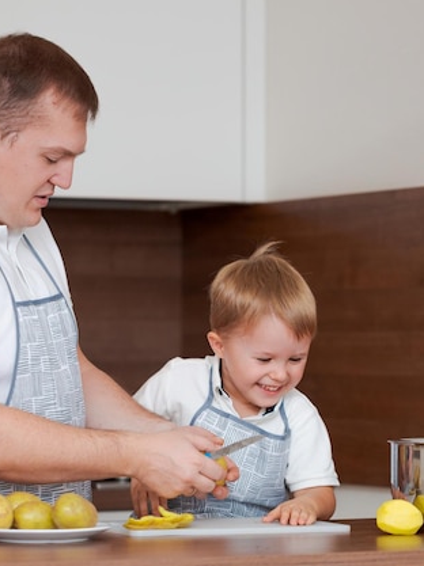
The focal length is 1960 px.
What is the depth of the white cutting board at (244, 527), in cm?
293.8
